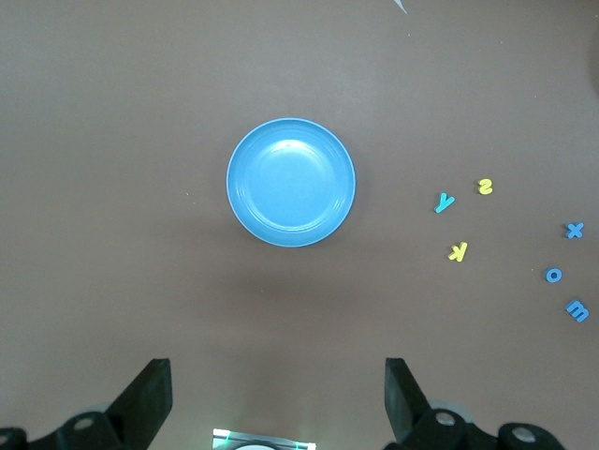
How far is point (95,312) from me, looking through this camera in cm?
63.0 cm

I need to know if point (193,228) is closer than 37 cm to the camera. Yes or no?
no

Does the camera see point (311,101) from a shorter distance than point (208,365)? Yes or no?
yes

